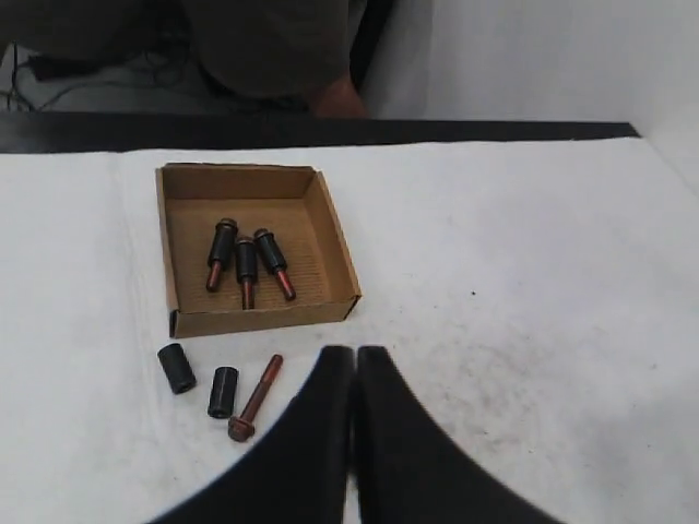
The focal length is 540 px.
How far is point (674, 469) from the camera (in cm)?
48.3
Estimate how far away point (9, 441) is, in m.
0.35
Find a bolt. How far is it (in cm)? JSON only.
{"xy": [241, 428], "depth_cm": 38.2}
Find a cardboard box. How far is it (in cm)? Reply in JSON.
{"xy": [285, 201], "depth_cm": 55.7}
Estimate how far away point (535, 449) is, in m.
0.46
